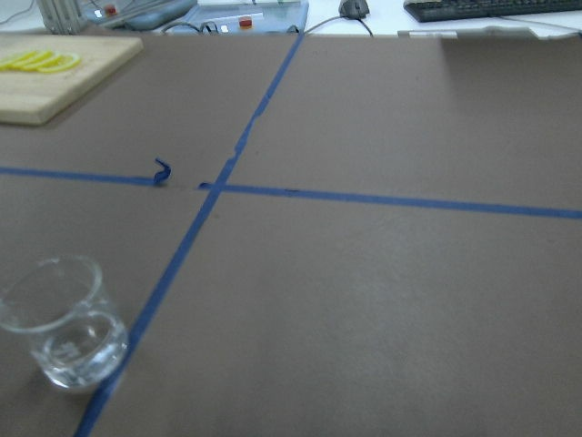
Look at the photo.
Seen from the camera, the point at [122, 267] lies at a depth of 30 cm.
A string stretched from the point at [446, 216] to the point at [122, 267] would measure 25 cm.
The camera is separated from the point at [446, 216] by 33 cm.
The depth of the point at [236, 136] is 44 cm.
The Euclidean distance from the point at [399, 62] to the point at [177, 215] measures 38 cm.
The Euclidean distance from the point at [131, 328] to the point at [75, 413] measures 6 cm.
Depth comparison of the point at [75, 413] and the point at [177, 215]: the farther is the point at [177, 215].
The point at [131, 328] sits 26 cm from the camera.
